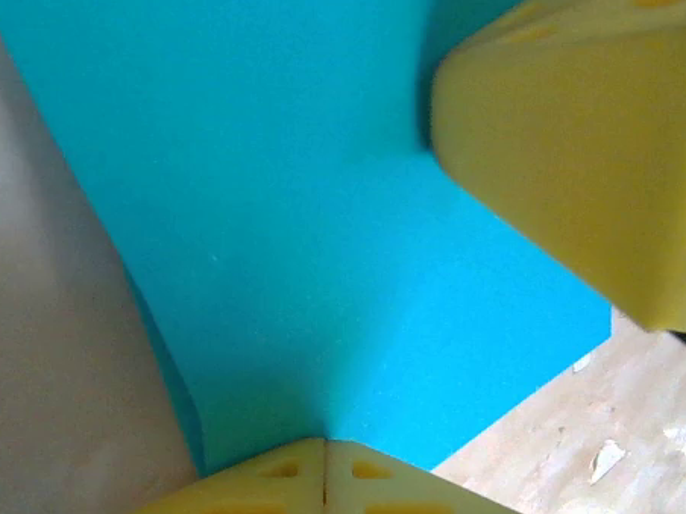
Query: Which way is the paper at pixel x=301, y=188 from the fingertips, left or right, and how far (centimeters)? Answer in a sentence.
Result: The lateral offset of the paper at pixel x=301, y=188 from the gripper fingertips is 0.3cm left.
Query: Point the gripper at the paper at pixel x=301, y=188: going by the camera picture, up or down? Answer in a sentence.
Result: Going by the hand-eye camera, the hand must shift toward the paper at pixel x=301, y=188 up.
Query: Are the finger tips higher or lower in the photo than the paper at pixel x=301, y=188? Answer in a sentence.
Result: In the photo, the finger tips appear lower than the paper at pixel x=301, y=188.
